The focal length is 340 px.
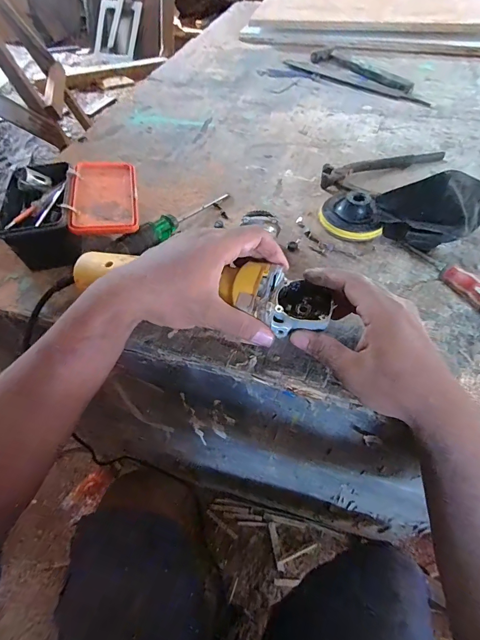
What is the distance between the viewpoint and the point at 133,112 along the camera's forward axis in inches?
29.05

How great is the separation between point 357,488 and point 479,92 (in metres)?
0.833

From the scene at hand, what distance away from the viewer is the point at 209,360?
13.57 inches

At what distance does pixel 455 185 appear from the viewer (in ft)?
1.290

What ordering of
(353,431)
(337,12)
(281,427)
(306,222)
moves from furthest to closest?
(337,12), (306,222), (281,427), (353,431)

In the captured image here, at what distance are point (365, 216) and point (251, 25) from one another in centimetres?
84.5

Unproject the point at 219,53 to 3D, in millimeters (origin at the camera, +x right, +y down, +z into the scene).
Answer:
(-54, -702, 940)

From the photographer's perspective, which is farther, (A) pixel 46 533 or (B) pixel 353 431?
(A) pixel 46 533

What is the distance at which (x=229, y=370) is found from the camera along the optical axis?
0.341m

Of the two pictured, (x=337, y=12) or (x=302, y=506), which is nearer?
(x=302, y=506)

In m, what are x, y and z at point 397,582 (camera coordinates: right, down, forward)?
(0.264, 0.441, 0.542)

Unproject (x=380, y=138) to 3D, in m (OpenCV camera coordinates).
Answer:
(0.252, -0.323, 0.628)

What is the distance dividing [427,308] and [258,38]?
0.985 m

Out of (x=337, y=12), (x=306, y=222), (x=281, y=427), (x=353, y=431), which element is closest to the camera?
(x=353, y=431)

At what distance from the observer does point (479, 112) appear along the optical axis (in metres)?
0.683

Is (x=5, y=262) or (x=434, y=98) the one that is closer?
(x=5, y=262)

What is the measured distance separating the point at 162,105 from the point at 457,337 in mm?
736

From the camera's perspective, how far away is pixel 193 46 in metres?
0.958

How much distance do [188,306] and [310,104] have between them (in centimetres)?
64.1

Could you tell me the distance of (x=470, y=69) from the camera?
2.674 feet

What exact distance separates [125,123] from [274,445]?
0.659m

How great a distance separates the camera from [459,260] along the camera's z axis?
427 mm

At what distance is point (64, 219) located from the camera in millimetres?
398
